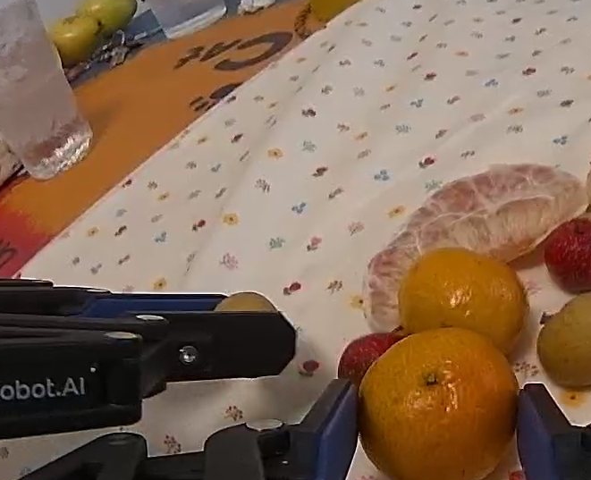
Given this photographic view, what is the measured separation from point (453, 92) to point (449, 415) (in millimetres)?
248

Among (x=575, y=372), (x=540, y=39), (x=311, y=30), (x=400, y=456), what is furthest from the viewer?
(x=311, y=30)

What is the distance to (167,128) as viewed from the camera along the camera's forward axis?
475mm

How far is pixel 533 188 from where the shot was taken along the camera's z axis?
0.227 m

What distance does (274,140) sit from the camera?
34.6 cm

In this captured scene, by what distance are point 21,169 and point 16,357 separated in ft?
1.566

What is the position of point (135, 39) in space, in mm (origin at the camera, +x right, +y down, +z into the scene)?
(-190, -224, 726)

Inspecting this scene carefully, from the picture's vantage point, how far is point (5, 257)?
0.421m

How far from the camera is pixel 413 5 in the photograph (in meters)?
0.463

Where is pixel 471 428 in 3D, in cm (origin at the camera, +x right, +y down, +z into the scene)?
(3.5, 3.9, 13.0)

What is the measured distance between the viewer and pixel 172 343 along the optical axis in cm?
16.6

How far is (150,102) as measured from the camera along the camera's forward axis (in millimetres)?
535

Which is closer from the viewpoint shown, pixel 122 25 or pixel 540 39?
pixel 540 39

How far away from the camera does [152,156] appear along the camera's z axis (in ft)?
1.374

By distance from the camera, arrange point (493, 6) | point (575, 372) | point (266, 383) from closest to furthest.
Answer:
point (575, 372) → point (266, 383) → point (493, 6)

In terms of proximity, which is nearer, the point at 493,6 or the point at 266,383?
the point at 266,383

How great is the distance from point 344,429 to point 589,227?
0.127 meters

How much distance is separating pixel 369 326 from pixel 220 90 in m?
0.305

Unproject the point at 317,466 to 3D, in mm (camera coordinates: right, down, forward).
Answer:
(3, 35, 100)

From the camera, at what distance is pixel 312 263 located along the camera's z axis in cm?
27.8

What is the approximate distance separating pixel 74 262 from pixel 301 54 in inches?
7.98

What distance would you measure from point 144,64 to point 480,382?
580 millimetres

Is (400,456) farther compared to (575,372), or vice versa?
(575,372)
